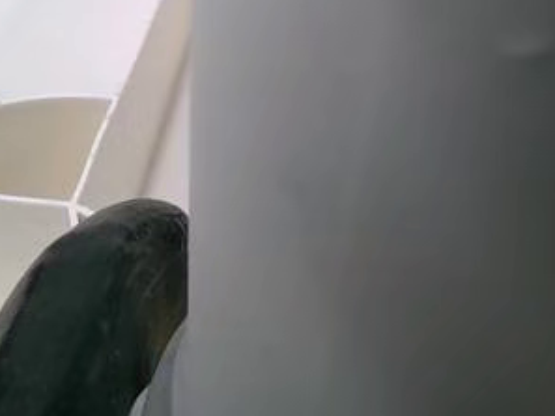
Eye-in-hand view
Relative to the camera, the leg at column 490, row 166 sits at a depth of 4.8 centimeters.
The spot at pixel column 109, row 308 is at a depth of 6.7 centimeters.
The photo places the spot at pixel column 142, row 347 at a depth of 6.9 centimeters.
The depth of the spot at pixel column 71, row 364 is 6.1 centimeters.
The spot at pixel column 113, row 290 appears at a camera distance of 6.9 centimeters.
From the lens, the spot at pixel column 339, row 133 is about 5.0 centimeters away.
As the crow flies, the leg at column 490, row 166 to the spot at pixel column 501, row 193 is 0.2 centimeters.
